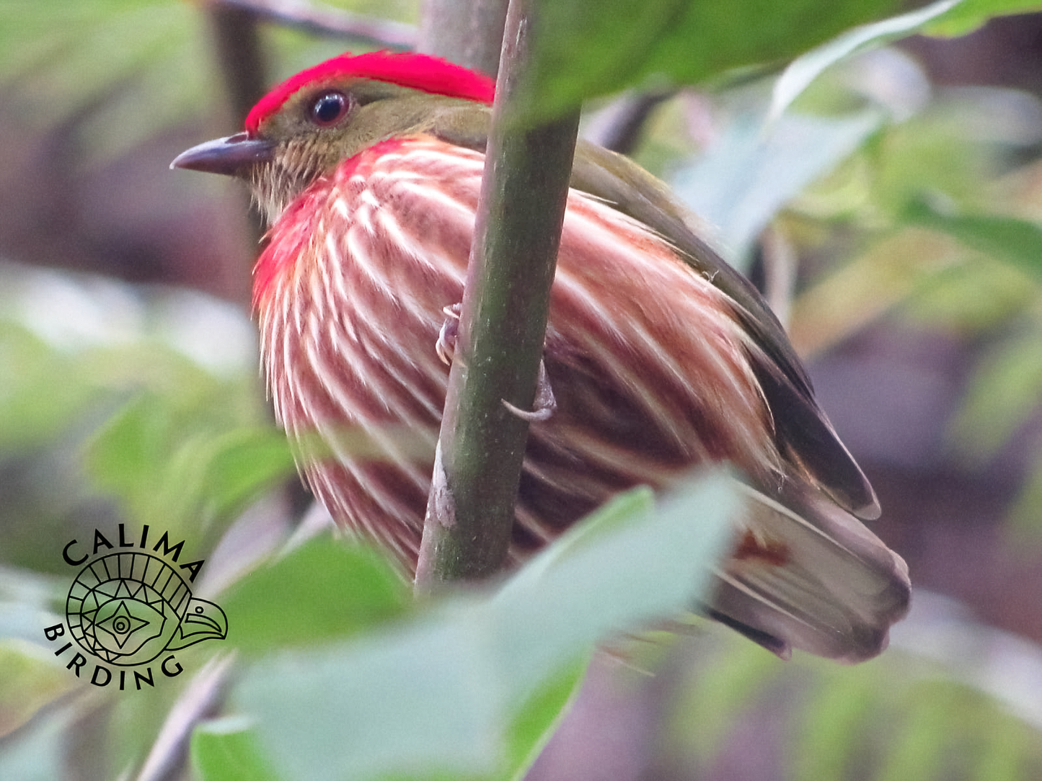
Q: How much distance separates the camera from the green leaf at pixel (765, 171)?
[1] 955 mm
[2] 115 mm
[3] 232 mm
[4] 471 mm
A: 3
Q: Please determine how far apart the green leaf at pixel (765, 171) and the point at (355, 70) are.
[1] 53 mm
[2] 25 mm
A: 1
Q: Which one is closer to the lens, the point at (874, 5) or the point at (355, 70), in this image?
[1] the point at (874, 5)
[2] the point at (355, 70)
A: 1
Q: What's the spatial distance between the point at (874, 5) and the point at (359, 346)?
[1] 197 mm
[2] 834 mm
[3] 406 mm
[4] 96 mm
A: 4
Q: Guess how far the point at (359, 346) is from the lens.
[1] 99 mm
[2] 140 mm
[3] 70 mm
[4] 199 mm
A: 4
Q: i need the depth for the point at (792, 537)
[1] 312 mm
[2] 209 mm
A: 2
